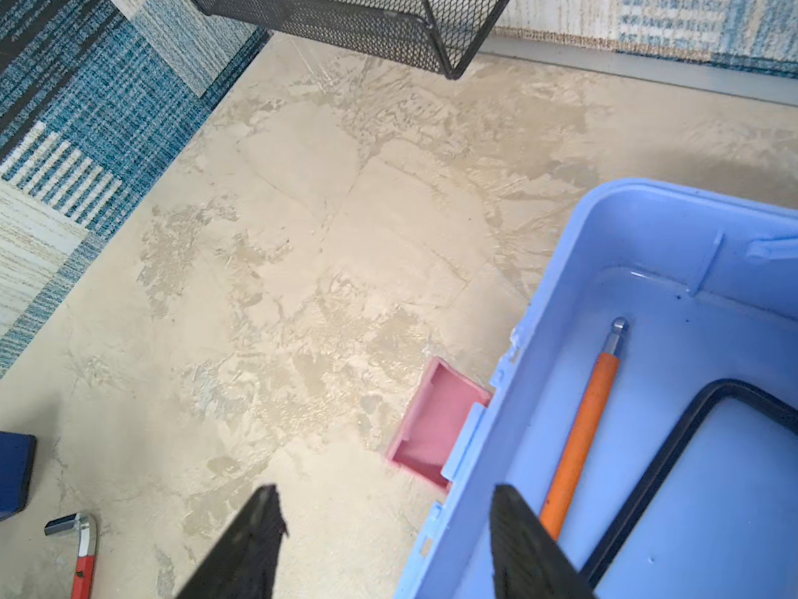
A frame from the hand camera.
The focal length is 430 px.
In the camera image, which way should you not move to go from the pink latch seen at [431, 422] toward the black hex key seen at [660, 462], right or left? -> Left.
To make the black hex key seen at [660, 462]'s bounding box enclose the pink latch seen at [431, 422] as well, do you extend it on the left or right side? -> Left.
